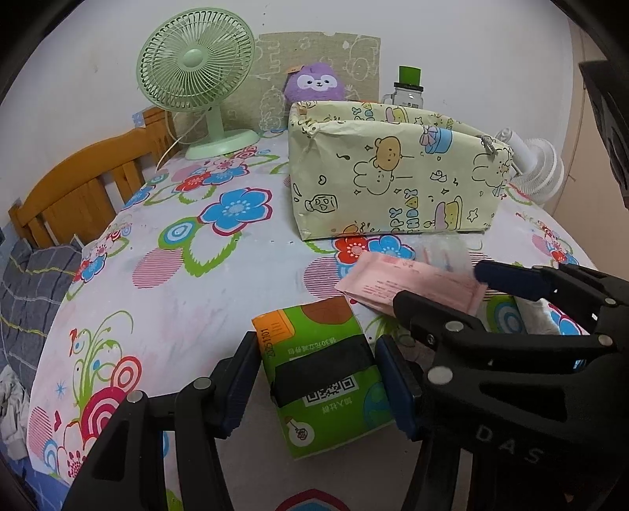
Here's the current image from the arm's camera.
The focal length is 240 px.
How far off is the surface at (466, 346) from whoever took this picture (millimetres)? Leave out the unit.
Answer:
64
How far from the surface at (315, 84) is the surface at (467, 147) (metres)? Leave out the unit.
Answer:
0.44
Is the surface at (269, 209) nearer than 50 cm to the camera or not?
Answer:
Yes
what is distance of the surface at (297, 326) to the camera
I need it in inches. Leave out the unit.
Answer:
4
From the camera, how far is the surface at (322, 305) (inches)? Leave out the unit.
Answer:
5
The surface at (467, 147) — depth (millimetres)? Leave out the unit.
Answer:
139
